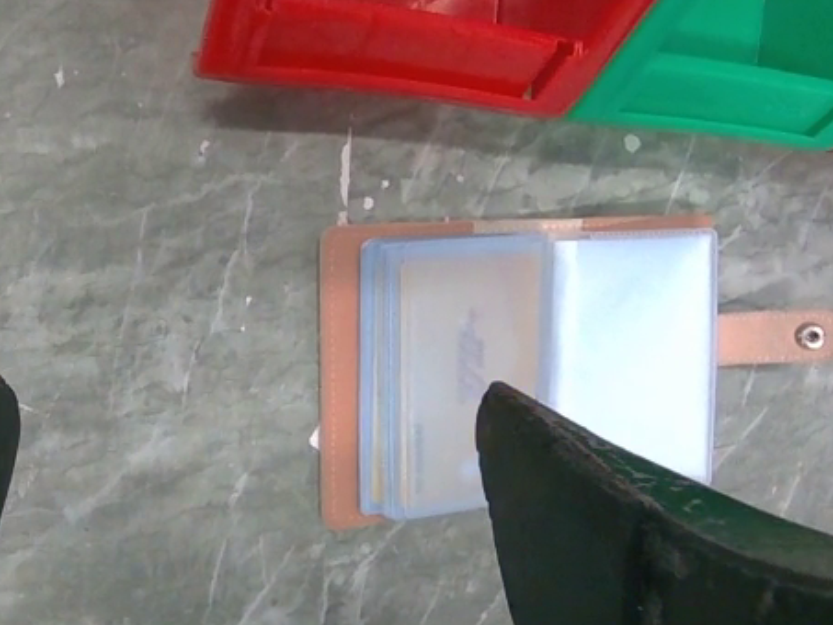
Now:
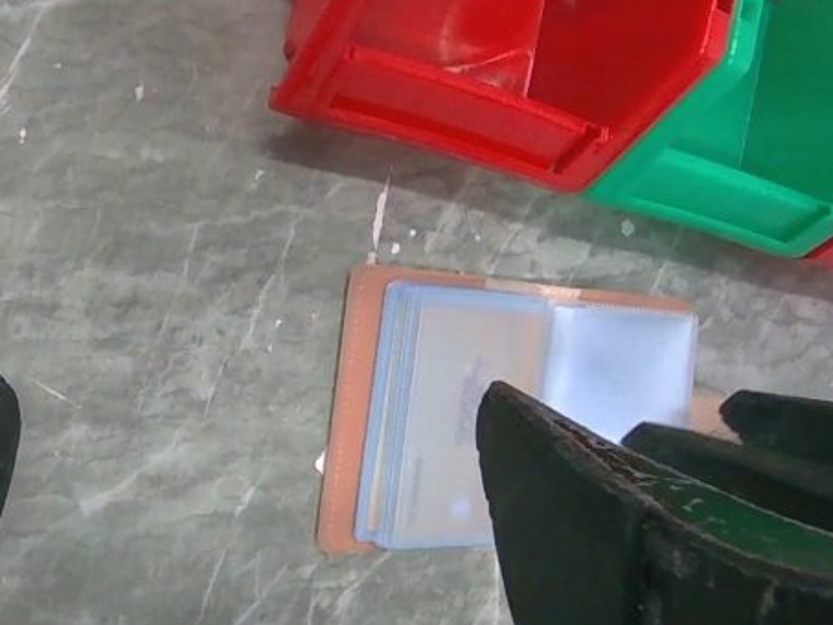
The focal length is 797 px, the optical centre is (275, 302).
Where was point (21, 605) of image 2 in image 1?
[19, 620]
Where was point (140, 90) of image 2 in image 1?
[60, 76]
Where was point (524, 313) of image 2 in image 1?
[520, 255]
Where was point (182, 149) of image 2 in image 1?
[117, 132]
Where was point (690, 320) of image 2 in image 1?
[708, 238]
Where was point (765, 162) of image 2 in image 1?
[785, 47]
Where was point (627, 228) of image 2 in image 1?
[632, 144]
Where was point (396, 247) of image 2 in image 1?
[368, 201]
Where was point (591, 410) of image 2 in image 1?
[606, 350]
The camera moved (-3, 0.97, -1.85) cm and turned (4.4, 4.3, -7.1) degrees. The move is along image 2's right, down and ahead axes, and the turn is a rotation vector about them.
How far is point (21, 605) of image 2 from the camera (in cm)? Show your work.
Match in image 1: (19, 620)
Lens distortion: small
Without the rotation = (19, 620) rotated by (-4.4, -4.3, 7.1) degrees = (-103, 663)
Parallax in x = -103 - 21 = -124 px
Pixels from centre = -103 - 275 = -378 px
Depth = (focal length * move right - pixels from centre * move ahead) / parallax = (797 * (-3) - (-378) * (-1.85)) / (-124) = (-2391 - 699.3) / (-124) = -3090.3 / (-124) = 24.9 cm
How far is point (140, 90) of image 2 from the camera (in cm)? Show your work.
Match in image 1: (60, 76)
Lens distortion: small
Without the rotation = (60, 76) rotated by (-4.4, -4.3, 7.1) degrees = (26, 108)
Parallax in x = 26 - 140 = -114 px
Pixels from centre = 26 - 275 = -249 px
Depth = (focal length * move right - pixels from centre * move ahead) / parallax = (797 * (-3) - (-249) * (-1.85)) / (-114) = (-2391 - 460.65) / (-114) = -2851.65 / (-114) = 25.0 cm
